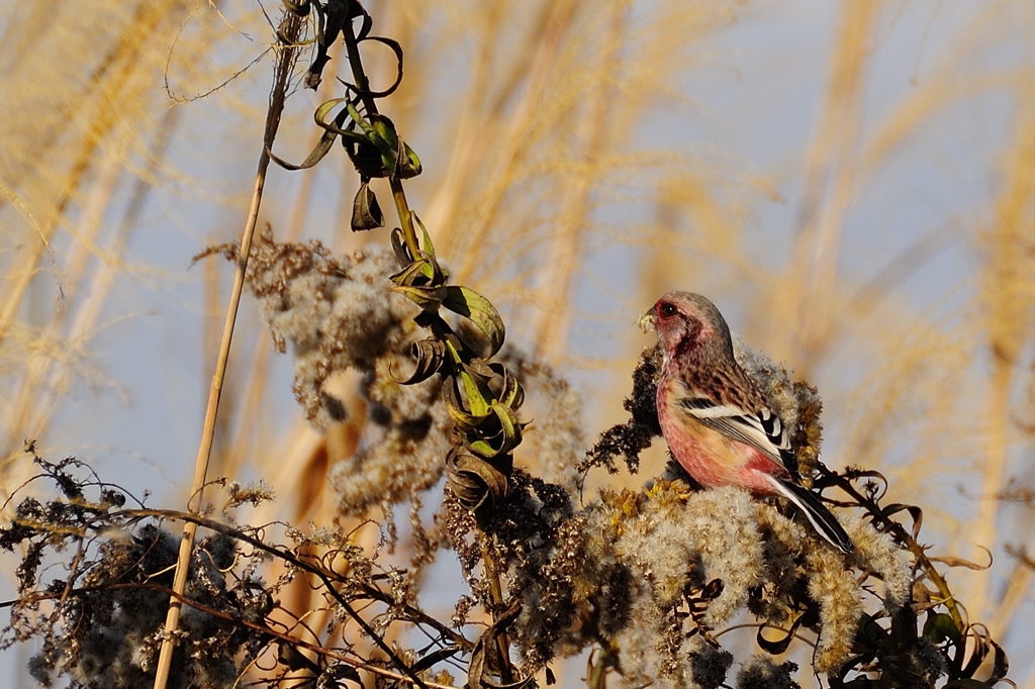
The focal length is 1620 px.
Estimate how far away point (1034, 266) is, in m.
0.927
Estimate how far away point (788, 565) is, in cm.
55.6
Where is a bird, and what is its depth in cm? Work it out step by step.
Pixel: (725, 414)
Edges: (654, 304), (843, 553)
Apparent size = √((843 - 654)² + (553 - 304)²) = 313 px
Actual size ≈ 14.0 cm
Depth = focal length · actual size / apparent size = 1620 · 14.0 / 313 = 72.5 cm
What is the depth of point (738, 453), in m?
0.725
